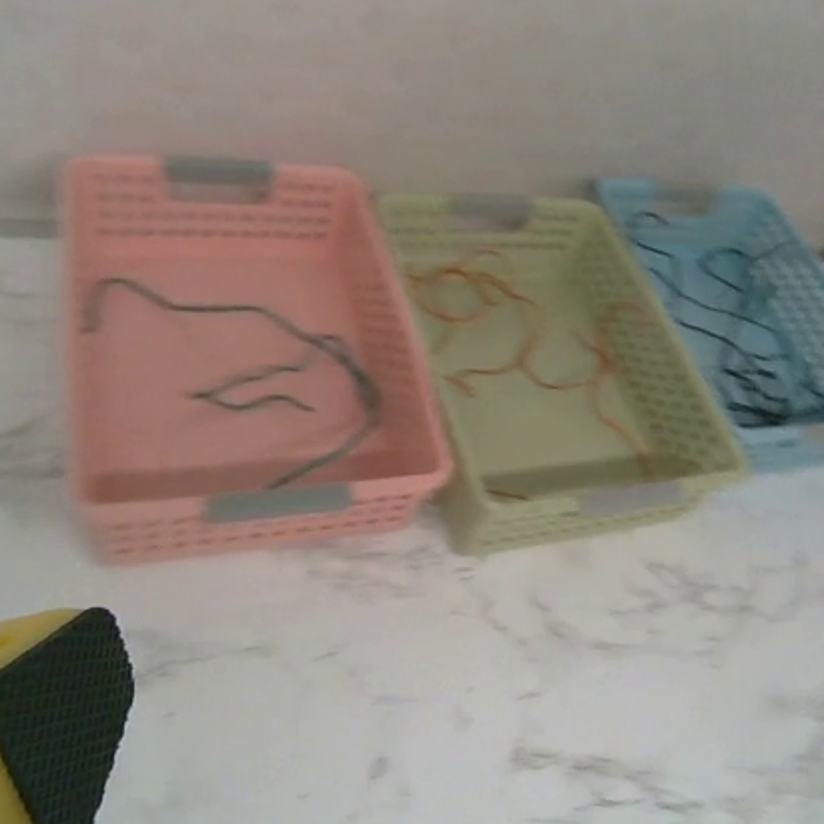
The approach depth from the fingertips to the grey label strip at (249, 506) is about 0.274 meters.
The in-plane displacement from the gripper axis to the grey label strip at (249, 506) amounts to 0.136 meters left and 0.176 meters down.
